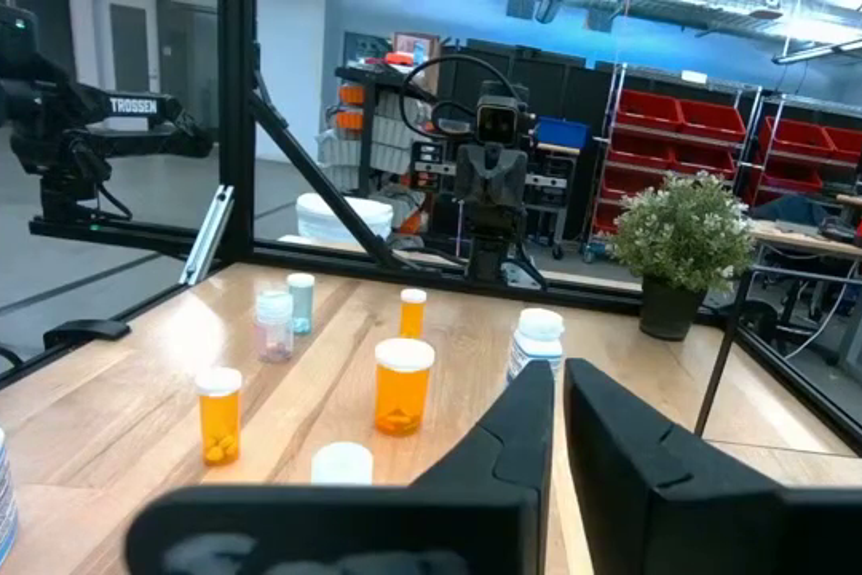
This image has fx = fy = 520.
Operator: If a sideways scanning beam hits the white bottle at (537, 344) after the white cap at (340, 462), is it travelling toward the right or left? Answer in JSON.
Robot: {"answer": "right"}
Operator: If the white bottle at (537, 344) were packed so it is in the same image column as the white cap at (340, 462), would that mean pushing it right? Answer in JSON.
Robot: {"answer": "no"}
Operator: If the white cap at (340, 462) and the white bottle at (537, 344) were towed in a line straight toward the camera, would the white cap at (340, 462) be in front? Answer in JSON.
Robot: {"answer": "yes"}
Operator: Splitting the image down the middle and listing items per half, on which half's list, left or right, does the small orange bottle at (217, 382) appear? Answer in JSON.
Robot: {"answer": "left"}
